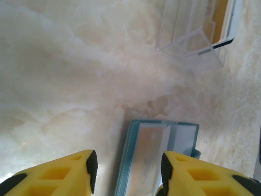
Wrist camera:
Operator: For alignment with the open blue-grey wallet at (157,159), what lateral step should the arm take? Report lengths in cm. No need to be exact.
Robot: Right 4 cm.
Operator: For a straight-on approach to the orange-tan card at (222,18), what lateral and vertical repositioning does the gripper need first? Report lengths in cm. No need to be exact.
Robot: Right 9 cm / up 7 cm.
Operator: How far ahead of your fingertips is the orange-tan card at (222,18), counting only the way the gripper faces? Report lengths in cm. No need to be exact.
Robot: 10 cm.
Operator: Up or down in my own frame, to aim at the open blue-grey wallet at (157,159)?
Robot: Down.
Operator: What is the forward (approach-axis) distance from the jaw tips to the open blue-grey wallet at (157,159)? Report lengths in cm. No need to be exact.
Robot: 8 cm.
